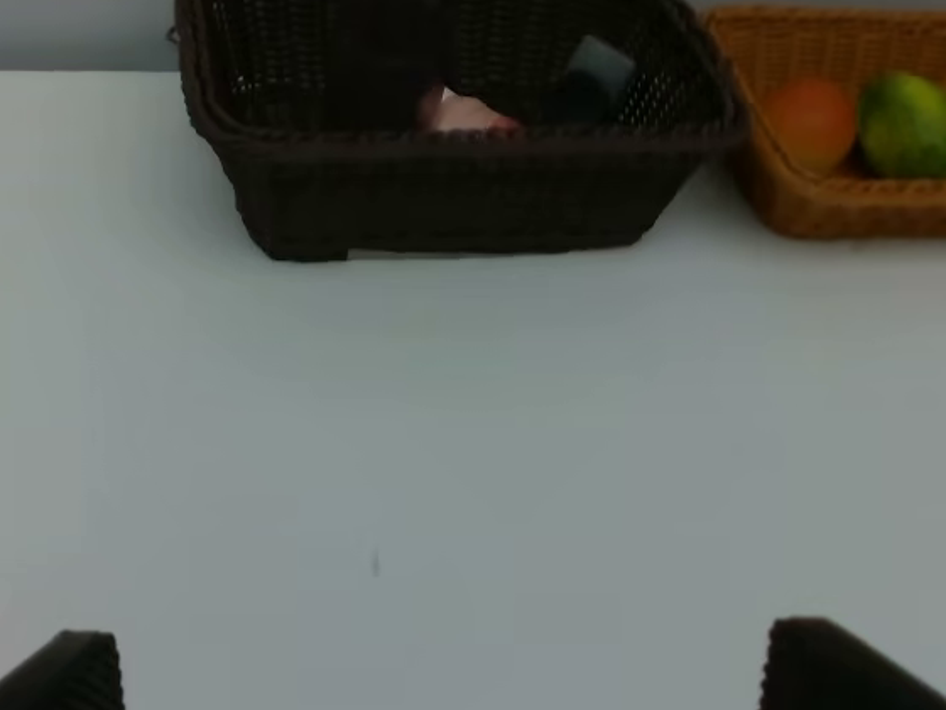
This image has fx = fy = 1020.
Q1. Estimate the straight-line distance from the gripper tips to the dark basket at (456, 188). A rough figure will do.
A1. ~432 millimeters

